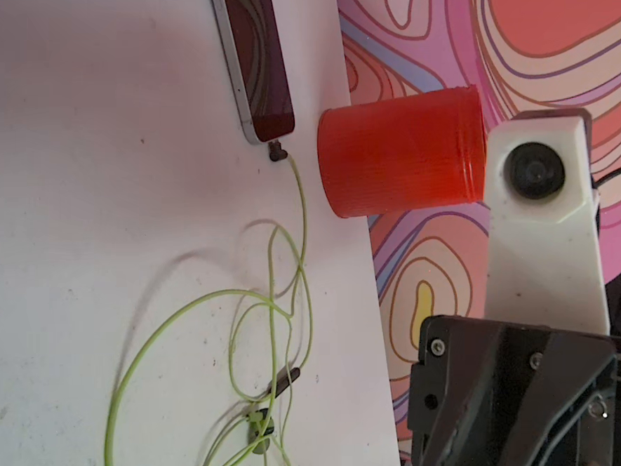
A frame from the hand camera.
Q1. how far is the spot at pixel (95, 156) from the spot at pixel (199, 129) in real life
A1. 7.9 cm

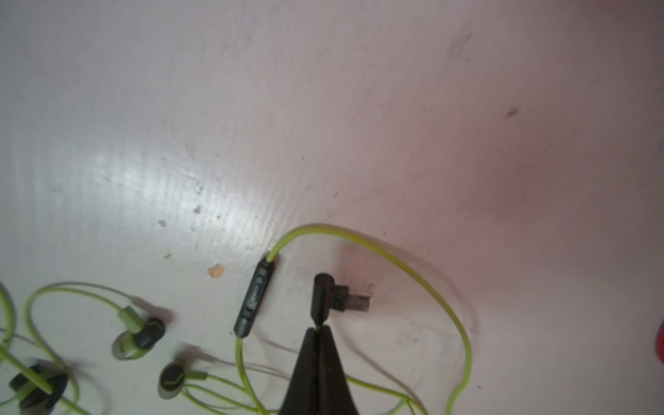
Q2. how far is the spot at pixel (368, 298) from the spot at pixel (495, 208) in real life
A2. 5.8 cm

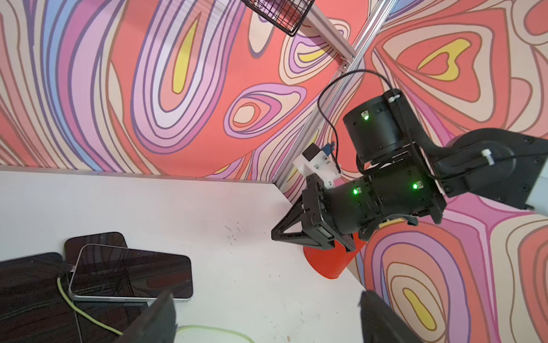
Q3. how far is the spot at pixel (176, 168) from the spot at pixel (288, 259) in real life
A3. 34.0 cm

